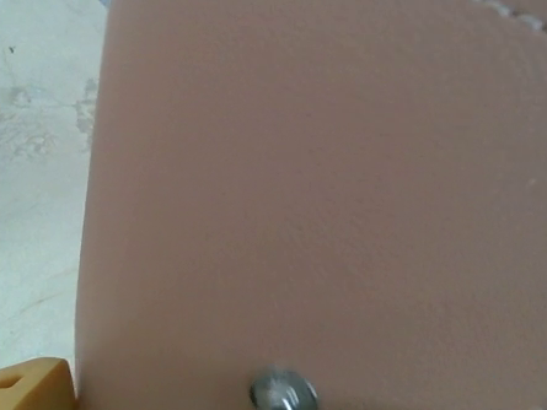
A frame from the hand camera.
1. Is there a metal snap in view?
Yes.
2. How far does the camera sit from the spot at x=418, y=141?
Approx. 2.1 inches.
